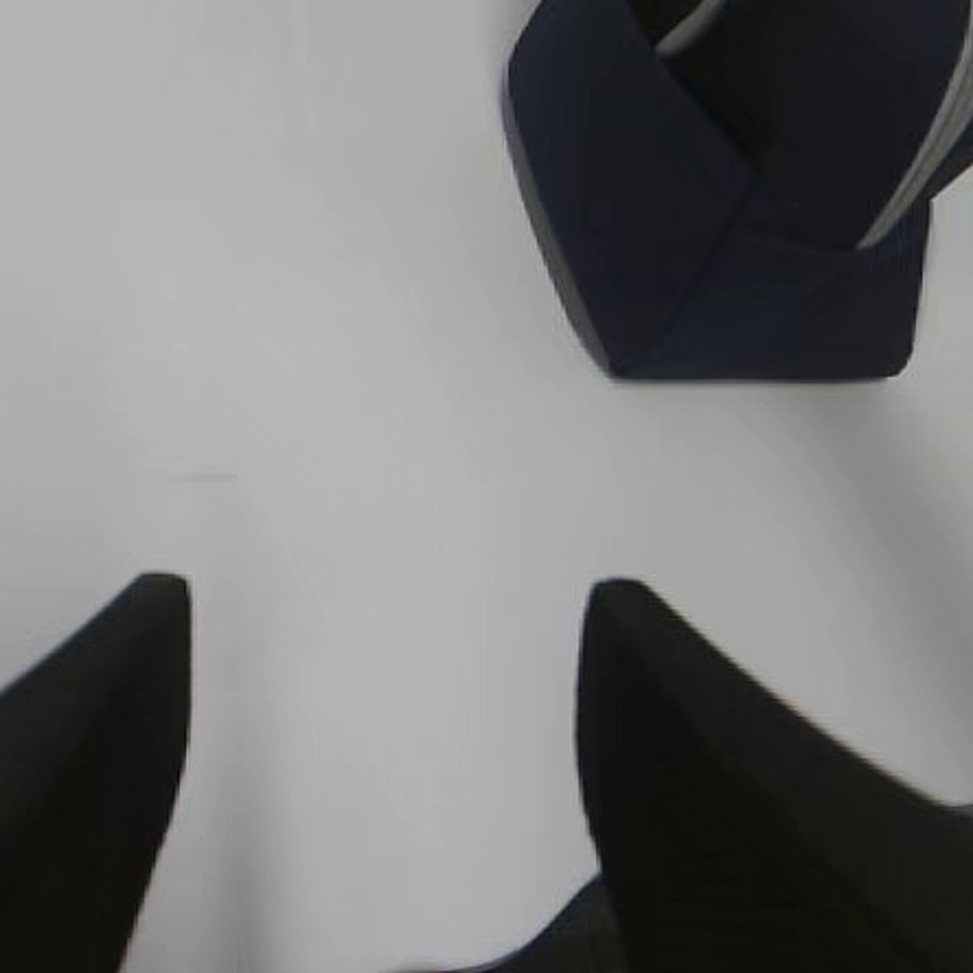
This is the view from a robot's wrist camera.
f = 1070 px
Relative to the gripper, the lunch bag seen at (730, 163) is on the right.
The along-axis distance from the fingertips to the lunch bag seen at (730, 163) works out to 11.8in.
